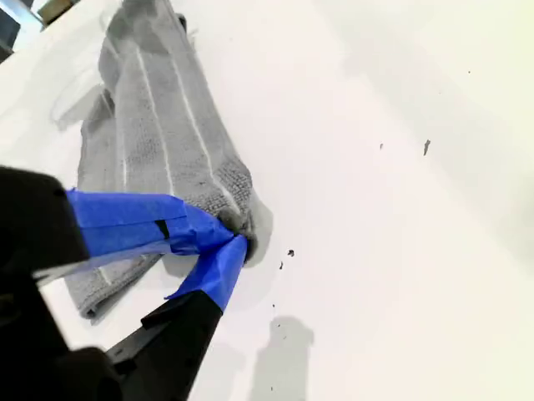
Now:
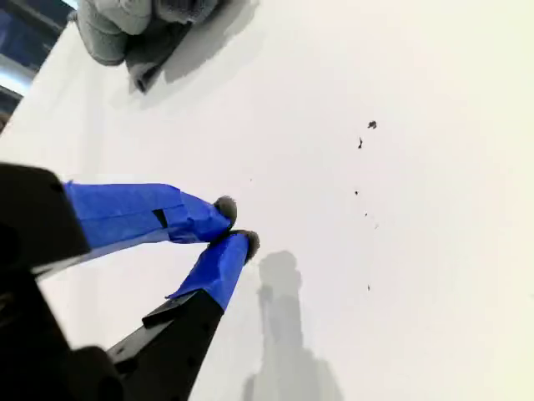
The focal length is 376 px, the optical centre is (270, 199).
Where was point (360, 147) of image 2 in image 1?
[282, 270]
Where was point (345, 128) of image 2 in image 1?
[274, 252]
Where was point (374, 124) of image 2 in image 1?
[294, 254]
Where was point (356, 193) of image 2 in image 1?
[274, 306]
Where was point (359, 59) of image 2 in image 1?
[290, 202]
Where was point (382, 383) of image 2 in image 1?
out of view
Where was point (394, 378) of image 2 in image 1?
out of view
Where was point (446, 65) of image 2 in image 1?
[346, 228]
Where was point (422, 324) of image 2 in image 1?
out of view
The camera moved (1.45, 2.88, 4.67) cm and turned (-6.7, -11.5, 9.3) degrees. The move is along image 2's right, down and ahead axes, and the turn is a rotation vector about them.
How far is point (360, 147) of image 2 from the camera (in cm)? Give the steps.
Same point in image 1: (282, 270)
Lens distortion: small
Without the rotation = (282, 270) rotated by (6.7, 11.5, -9.3) degrees = (366, 218)
Shift in y = 218 - 147 = 71 px
Pixels from centre = 218 - 199 = 19 px
Depth = (focal length × move down - pixels from centre × move ahead) / shift = (376 × 2.88 - 19 × 4.67) / 71 = (1082.88 - 88.73) / 71 = 994.15 / 71 = 14.0 cm
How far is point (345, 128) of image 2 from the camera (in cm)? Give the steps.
Same point in image 1: (274, 252)
Lens distortion: small
Without the rotation = (274, 252) rotated by (6.7, 11.5, -9.3) degrees = (355, 201)
Shift in y = 201 - 128 = 73 px
Pixels from centre = 201 - 199 = 2 px
Depth = (focal length × move down - pixels from centre × move ahead) / shift = (376 × 2.88 - 2 × 4.67) / 73 = (1082.88 - 9.34) / 73 = 1073.54 / 73 = 14.7 cm
